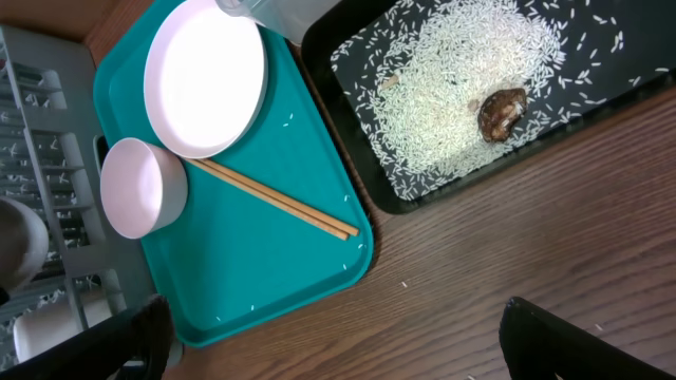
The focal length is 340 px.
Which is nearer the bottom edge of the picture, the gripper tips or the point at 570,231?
the gripper tips
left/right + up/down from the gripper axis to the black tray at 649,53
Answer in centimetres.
right: 21.5, up: 5.9
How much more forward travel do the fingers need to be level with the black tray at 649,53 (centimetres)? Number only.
18.1
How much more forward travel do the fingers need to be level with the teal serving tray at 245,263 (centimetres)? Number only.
24.9
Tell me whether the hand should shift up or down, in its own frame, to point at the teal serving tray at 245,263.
down
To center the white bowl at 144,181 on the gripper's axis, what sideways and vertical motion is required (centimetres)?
left: 25.0, down: 10.3
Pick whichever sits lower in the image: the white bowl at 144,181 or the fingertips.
the fingertips
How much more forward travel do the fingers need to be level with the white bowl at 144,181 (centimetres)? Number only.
33.3
